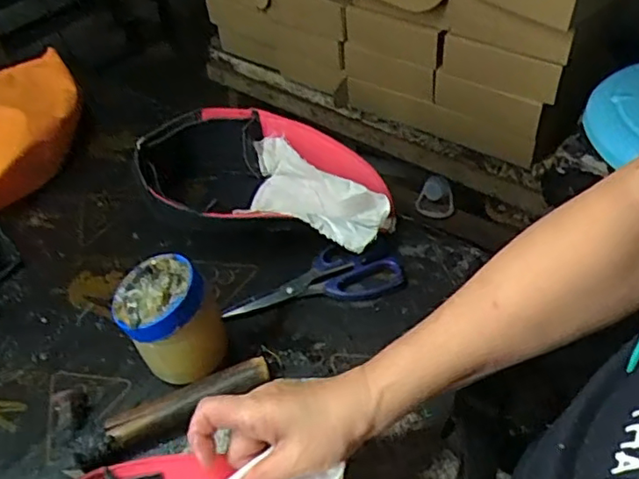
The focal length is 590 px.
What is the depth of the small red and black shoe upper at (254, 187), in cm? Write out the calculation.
Opposite edges: (134, 157), (390, 192)
Real size across the line of sight ≈ 28.4 cm
Apparent size = √((390 − 134)² + (192 − 157)²) = 258 px
Depth = focal length × real size ÷ apparent size = 590 × 28.4 ÷ 258 = 64.9 cm
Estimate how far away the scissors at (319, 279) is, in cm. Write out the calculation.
Opposite edges: (225, 310), (405, 282)
Real size across the line of sight ≈ 18.0 cm
Apparent size = √((405 − 225)² + (310 − 282)²) = 182 px
Depth = focal length × real size ÷ apparent size = 590 × 18.0 ÷ 182 = 58.4 cm
